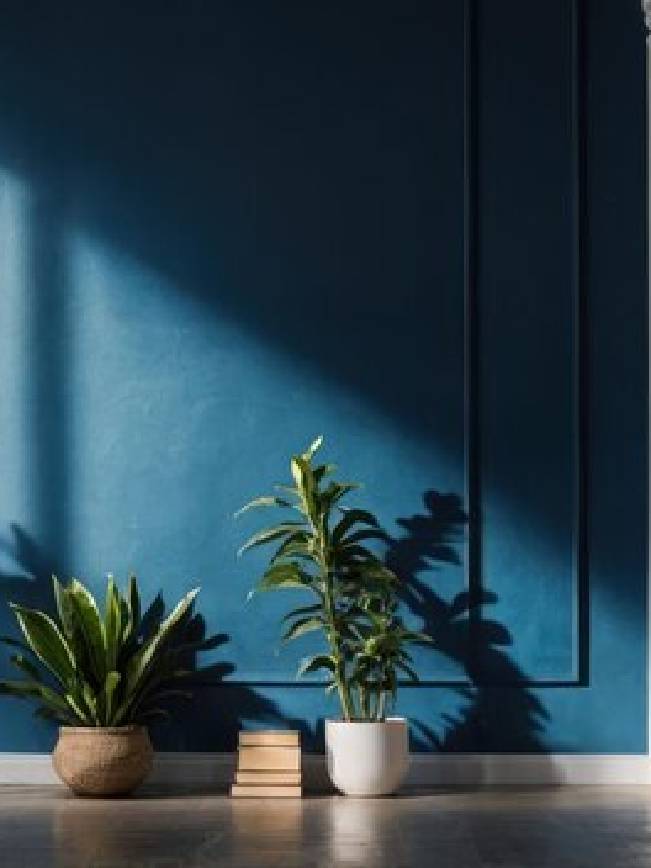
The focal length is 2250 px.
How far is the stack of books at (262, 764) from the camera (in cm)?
676.6
